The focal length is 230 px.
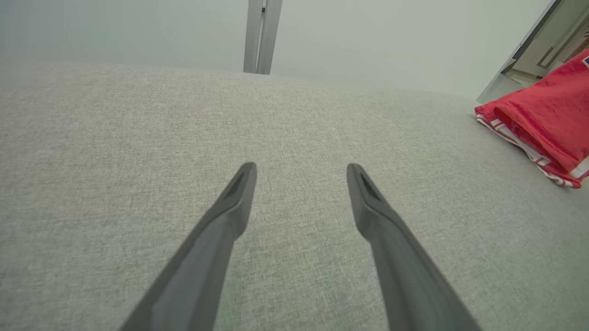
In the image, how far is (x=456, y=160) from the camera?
0.257 meters

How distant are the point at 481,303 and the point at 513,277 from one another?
49 mm

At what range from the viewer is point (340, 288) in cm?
12.5

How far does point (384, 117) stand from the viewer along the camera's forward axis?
0.969 feet

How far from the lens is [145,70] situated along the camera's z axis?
26.0 centimetres

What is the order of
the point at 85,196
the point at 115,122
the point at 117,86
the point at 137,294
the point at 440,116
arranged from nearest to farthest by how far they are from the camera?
the point at 137,294, the point at 85,196, the point at 115,122, the point at 117,86, the point at 440,116

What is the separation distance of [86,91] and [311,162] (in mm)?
220

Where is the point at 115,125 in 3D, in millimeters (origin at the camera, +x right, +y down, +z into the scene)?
(-143, -26, 175)

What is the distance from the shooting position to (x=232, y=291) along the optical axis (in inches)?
4.41

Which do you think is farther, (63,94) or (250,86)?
(250,86)

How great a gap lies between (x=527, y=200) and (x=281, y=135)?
0.283 meters

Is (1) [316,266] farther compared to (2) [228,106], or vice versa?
(2) [228,106]

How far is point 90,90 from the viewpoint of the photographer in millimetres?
205

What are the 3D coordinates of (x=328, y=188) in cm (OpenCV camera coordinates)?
(2.7, 2.4, 17.7)

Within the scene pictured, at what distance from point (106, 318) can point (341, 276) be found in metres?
0.117

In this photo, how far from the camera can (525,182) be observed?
268mm

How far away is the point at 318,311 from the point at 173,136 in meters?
0.161

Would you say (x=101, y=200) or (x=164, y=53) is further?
(x=164, y=53)

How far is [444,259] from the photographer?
0.155m

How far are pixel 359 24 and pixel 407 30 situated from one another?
0.172m

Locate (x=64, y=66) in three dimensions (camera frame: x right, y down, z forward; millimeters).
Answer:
(-254, -101, 233)

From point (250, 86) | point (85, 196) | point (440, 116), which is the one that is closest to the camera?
point (85, 196)

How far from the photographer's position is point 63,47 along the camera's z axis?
0.454 meters
